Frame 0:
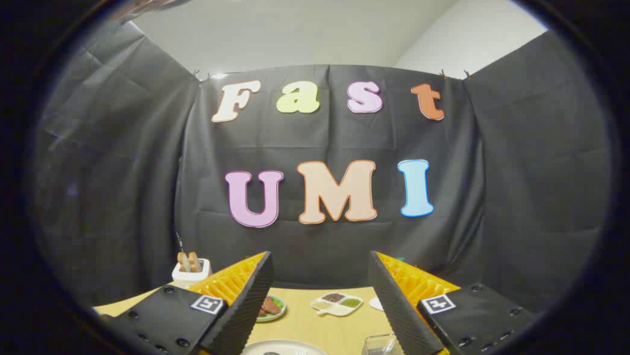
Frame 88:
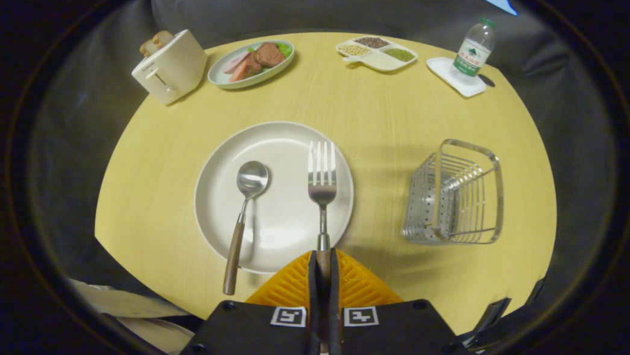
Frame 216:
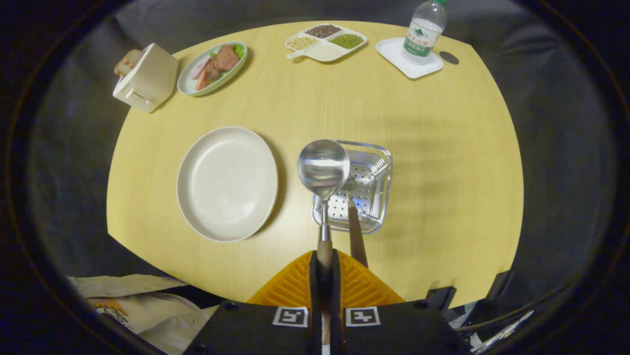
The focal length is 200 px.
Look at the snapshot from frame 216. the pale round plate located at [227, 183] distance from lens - 0.33 m
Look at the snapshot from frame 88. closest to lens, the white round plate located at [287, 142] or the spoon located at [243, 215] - the spoon
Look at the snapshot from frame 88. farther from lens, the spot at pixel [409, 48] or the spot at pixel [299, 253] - the spot at pixel [409, 48]
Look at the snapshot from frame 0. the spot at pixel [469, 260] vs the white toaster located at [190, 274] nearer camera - the white toaster located at [190, 274]
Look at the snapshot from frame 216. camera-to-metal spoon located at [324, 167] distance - 0.17 m
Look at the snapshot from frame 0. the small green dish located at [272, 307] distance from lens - 0.53 m
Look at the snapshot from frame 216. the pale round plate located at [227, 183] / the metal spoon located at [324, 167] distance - 0.23 m
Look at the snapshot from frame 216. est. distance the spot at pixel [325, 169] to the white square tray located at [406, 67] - 0.35 m
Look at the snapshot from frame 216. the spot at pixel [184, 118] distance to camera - 0.39 m
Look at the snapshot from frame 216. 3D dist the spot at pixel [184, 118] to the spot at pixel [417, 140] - 0.52 m
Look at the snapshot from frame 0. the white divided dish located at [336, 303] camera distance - 0.58 m
